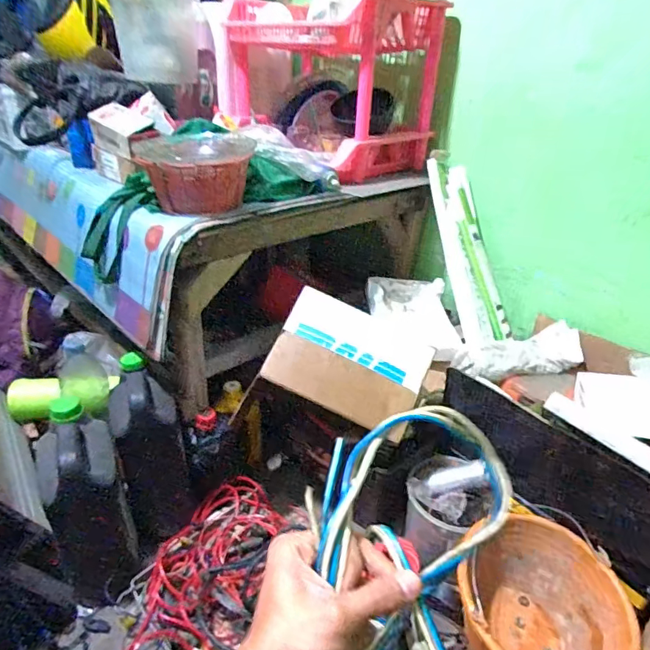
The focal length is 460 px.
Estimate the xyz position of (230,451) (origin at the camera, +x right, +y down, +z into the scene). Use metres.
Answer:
(-0.196, 0.262, 0.960)

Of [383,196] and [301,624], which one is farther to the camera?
[383,196]

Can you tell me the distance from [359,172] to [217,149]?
1.068ft

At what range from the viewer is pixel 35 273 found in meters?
1.411

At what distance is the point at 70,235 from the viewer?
0.963 meters

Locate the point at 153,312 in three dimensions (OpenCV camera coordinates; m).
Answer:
(-0.294, -0.021, 0.796)

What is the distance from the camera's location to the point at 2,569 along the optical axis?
2.325 feet

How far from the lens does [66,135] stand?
3.406 ft

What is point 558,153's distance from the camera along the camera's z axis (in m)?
0.948

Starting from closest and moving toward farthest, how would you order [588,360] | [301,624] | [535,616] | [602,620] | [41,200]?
[301,624] → [602,620] → [535,616] → [588,360] → [41,200]

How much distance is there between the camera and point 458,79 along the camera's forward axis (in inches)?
41.70

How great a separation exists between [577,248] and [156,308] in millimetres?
845

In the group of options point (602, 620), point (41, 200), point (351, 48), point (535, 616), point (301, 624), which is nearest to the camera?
point (301, 624)

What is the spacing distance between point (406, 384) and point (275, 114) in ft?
2.781

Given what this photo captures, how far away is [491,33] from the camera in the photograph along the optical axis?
97.8 cm

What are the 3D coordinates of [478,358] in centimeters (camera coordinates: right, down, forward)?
(32.9, 7.2, 99.0)

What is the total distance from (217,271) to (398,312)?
50.5 centimetres

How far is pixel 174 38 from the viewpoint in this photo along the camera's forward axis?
1107 mm

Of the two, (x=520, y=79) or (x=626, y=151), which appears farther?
(x=520, y=79)

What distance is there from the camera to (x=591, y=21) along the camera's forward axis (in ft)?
2.790

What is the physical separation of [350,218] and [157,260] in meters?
0.466

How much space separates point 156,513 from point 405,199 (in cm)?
88.8

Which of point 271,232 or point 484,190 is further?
point 484,190
